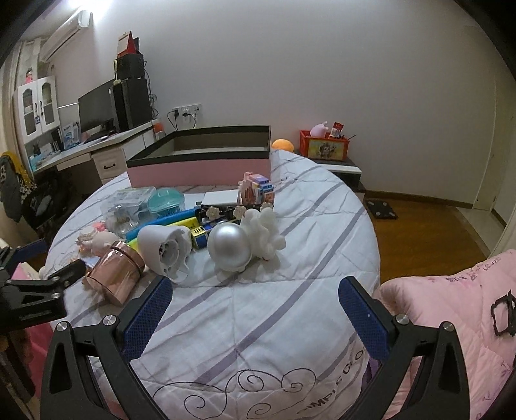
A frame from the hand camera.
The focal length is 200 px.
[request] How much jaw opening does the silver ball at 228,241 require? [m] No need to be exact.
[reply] 0.04 meters
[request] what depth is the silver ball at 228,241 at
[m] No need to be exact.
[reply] 0.17 meters
